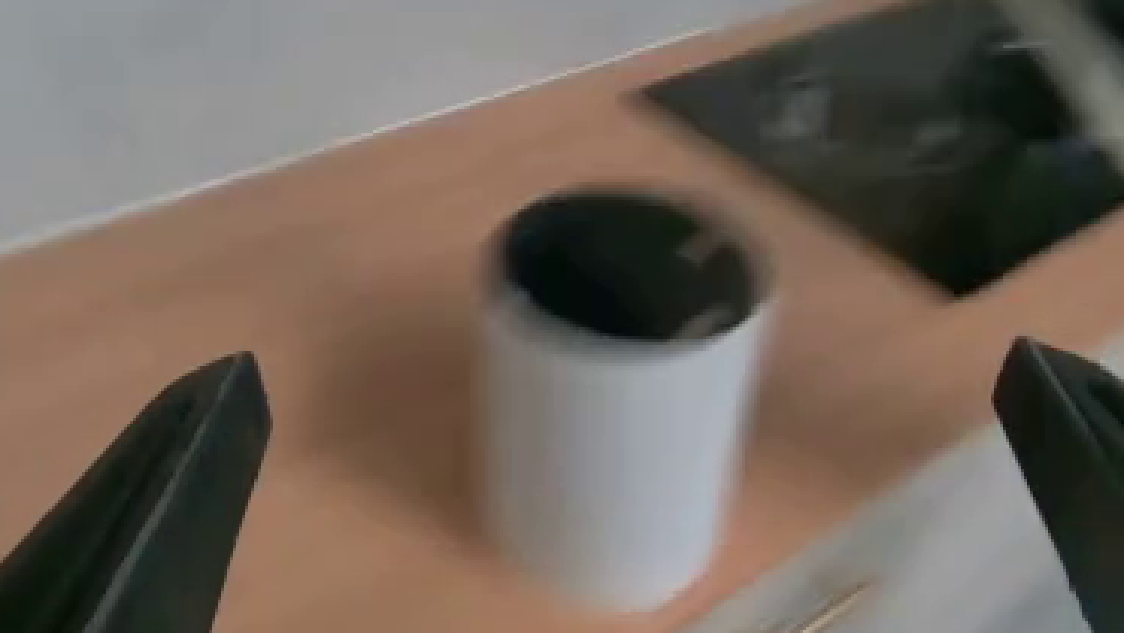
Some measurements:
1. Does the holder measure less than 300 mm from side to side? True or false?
true
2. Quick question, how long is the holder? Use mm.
226 mm
